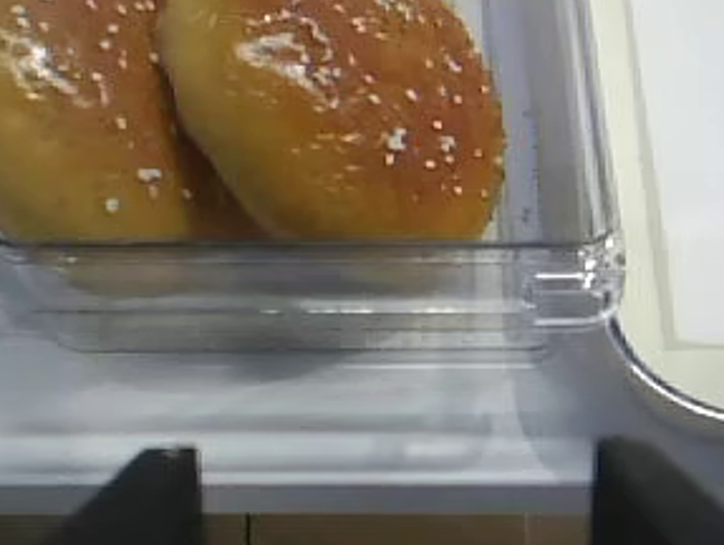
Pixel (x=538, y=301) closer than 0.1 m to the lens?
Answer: No.
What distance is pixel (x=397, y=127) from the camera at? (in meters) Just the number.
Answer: 0.253
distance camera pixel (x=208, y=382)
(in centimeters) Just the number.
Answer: 28.5
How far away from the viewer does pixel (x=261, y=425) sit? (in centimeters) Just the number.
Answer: 27.8
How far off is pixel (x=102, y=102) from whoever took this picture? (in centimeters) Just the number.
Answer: 25.2
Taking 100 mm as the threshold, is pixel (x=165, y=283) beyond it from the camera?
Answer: Yes.
